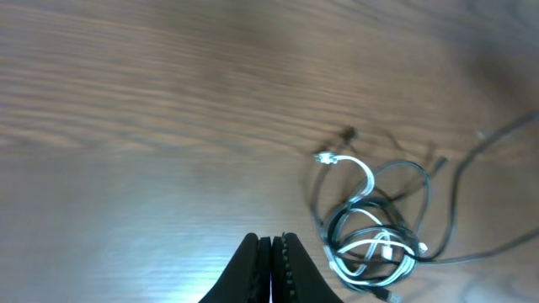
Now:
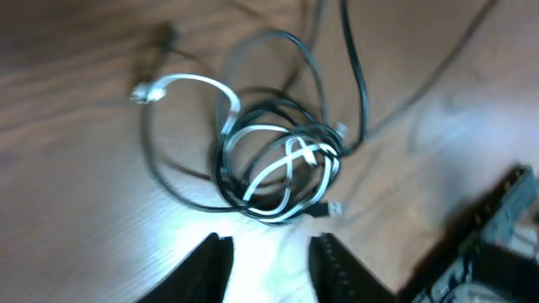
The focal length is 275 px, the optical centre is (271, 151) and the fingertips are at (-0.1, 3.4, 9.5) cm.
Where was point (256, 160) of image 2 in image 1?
[355, 233]
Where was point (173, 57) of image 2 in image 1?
[348, 147]
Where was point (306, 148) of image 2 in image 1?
[389, 242]
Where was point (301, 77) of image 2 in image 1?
[406, 197]
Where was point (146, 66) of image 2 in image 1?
[332, 145]
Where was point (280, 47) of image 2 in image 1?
[403, 173]
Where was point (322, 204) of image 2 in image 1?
[385, 290]
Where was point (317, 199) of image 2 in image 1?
[382, 285]
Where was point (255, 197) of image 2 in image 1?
[343, 256]
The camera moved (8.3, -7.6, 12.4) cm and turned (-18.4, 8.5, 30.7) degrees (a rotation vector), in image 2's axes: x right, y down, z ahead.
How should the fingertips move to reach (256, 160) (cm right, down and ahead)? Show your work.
Same point in image 1: (355, 233)
Lens distortion: small
With the camera's turn undone = (355, 233) rotated by (18.4, -8.5, -30.7) degrees = (318, 104)
Disparity in x = 318 - 256 = 62 px
Pixels from centre = 318 - 271 = 47 px
Depth = (focal length * move right - pixels from centre * move ahead) / disparity = (275 * 8.3 - 47 * 12.4) / 62 = (2282.5 - 582.8) / 62 = 1699.7 / 62 = 27.4 cm
Right of the camera = (x - centre x) * depth / focal length = (256 - 271) * 27.4 / 275 = -1.5 cm
Down from the camera = (y - centre y) * depth / focal length = (160 - 151) * 27.4 / 275 = 0.9 cm
From the fingertips = (right, down, depth) - fingertips = (-1.5, 0.9, 27.4) - (-0.1, 3.4, 9.5) = (-1.4, -2.5, 17.9) cm
Would closing now pinch that exact spot? no
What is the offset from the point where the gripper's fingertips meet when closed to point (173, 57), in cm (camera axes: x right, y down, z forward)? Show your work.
Same point in image 1: (348, 147)
Lens distortion: small
With the camera's turn undone = (348, 147) rotated by (18.4, -8.5, -30.7) degrees = (274, 30)
Disparity in x = 274 - 173 = 101 px
Pixels from centre = 274 - 271 = 3 px
Depth = (focal length * move right - pixels from centre * move ahead) / disparity = (275 * 8.3 - 3 * 12.4) / 101 = (2282.5 - 37.2) / 101 = 2245.3 / 101 = 22.2 cm
Right of the camera = (x - centre x) * depth / focal length = (173 - 271) * 22.2 / 275 = -7.9 cm
Down from the camera = (y - centre y) * depth / focal length = (57 - 151) * 22.2 / 275 = -7.6 cm
From the fingertips = (right, down, depth) - fingertips = (-7.9, -7.6, 22.2) - (-0.1, 3.4, 9.5) = (-7.8, -11.0, 12.7) cm
Would closing now pinch that exact spot? no
